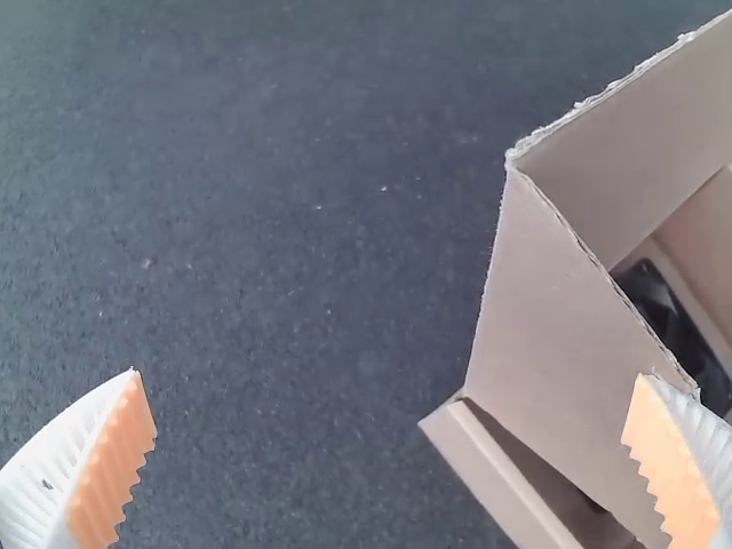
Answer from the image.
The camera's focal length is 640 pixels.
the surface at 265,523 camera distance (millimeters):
272
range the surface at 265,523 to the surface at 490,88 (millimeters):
271
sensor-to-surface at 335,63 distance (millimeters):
352
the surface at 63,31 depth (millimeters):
348
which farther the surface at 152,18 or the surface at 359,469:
surface at 152,18
